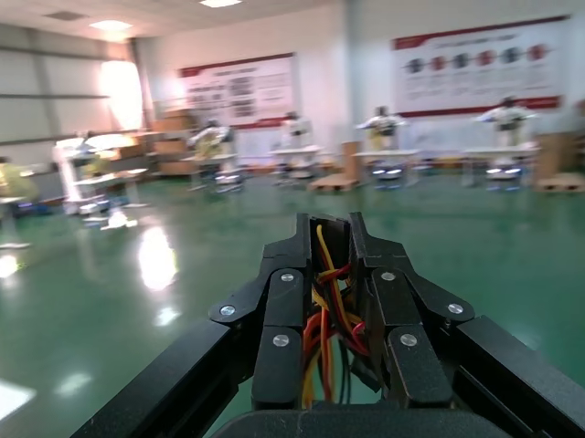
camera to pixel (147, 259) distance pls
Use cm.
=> 445.3 cm
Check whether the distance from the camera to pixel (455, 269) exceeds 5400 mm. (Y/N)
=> N
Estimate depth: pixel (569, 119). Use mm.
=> 5877 mm
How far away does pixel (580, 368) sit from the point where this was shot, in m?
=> 2.121 m
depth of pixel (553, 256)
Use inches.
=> 137.5 in
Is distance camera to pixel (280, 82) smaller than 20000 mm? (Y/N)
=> Y
